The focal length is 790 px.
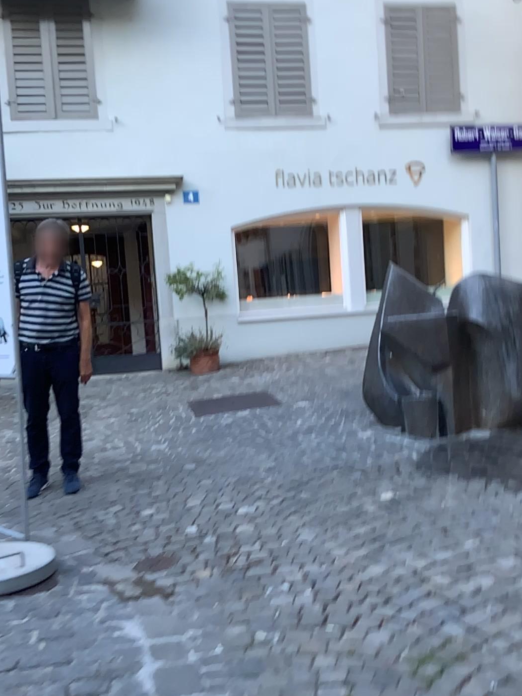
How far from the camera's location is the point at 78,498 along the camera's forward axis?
16.2 ft

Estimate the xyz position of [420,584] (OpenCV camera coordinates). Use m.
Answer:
(0.63, 0.94, 3.09)

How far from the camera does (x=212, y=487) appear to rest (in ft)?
15.8

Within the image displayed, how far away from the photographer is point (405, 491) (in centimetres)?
427

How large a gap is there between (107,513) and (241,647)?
6.55 feet

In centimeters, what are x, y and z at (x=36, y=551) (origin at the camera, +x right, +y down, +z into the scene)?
(-106, 96, 374)

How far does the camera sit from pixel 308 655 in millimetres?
2645

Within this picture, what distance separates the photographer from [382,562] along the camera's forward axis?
3355 millimetres

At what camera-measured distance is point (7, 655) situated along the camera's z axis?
2.83 metres

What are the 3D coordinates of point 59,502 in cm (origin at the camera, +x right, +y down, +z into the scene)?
(-124, 95, 487)

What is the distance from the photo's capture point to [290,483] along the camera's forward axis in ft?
15.3

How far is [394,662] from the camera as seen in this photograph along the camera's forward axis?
2.53 m

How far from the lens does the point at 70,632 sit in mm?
2989
